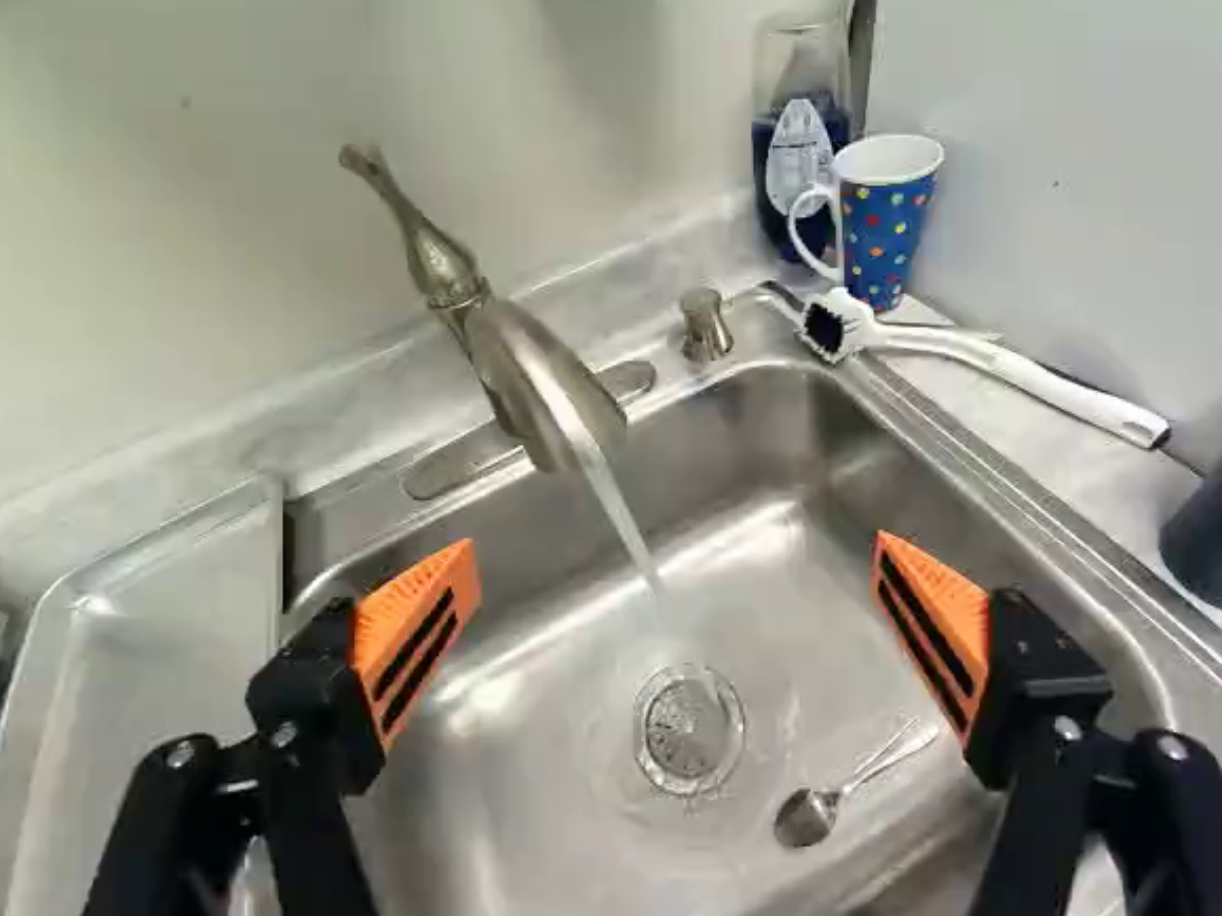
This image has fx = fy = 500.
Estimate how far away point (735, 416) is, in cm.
53.0
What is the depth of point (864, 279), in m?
0.48
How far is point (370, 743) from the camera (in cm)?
12.0
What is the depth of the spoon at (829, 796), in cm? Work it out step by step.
Physical size ≈ 16.1 cm
Opposite edges: (780, 841), (915, 720)
Size in the image = sqrt((915 - 780)^2 + (841 - 720)^2) = 181 px
Distance = focal length * physical size / size in the image = 500 * 16.1 / 181 = 44.5 cm
